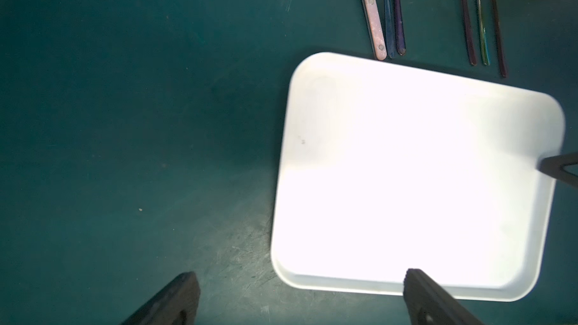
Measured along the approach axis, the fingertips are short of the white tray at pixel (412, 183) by 14.5 cm.
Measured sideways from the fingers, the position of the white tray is 13.1 cm right.
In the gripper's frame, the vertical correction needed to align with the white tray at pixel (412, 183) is 6.0 cm down.
